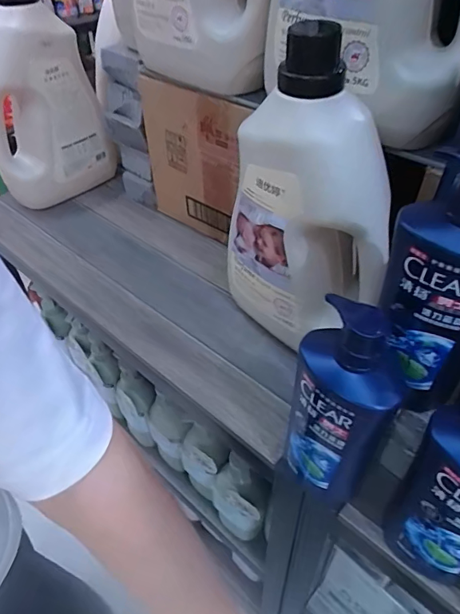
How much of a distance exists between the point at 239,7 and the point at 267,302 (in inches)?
13.68

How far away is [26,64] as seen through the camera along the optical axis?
67.2cm

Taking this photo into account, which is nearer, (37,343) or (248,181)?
(37,343)

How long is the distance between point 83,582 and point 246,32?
2.886 feet

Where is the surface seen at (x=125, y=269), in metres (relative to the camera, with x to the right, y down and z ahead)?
(-0.171, -0.061, 0.722)

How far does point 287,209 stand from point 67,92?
525 mm

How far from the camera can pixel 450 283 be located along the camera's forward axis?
30.0 centimetres

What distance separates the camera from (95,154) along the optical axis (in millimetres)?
836

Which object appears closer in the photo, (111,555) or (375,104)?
(111,555)

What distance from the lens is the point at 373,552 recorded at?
0.437 m

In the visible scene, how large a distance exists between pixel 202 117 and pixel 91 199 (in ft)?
1.107

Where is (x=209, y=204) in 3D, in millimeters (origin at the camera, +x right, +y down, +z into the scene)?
(-33, -164, 712)

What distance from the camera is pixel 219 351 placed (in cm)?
59.1

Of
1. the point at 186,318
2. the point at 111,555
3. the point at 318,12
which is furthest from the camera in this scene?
the point at 186,318

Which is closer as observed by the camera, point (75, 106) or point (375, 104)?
point (375, 104)

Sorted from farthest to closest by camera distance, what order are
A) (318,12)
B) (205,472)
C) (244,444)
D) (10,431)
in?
(205,472) > (244,444) > (318,12) > (10,431)

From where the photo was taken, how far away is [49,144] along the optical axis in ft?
2.555

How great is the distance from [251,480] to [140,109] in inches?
23.72

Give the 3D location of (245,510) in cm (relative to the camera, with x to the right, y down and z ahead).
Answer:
(2.3, 30.3, 66.2)

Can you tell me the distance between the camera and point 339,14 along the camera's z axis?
407mm

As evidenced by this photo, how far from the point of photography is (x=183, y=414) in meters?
0.684

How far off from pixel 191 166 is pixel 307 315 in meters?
0.323

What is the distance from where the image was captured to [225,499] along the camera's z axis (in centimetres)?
69.2
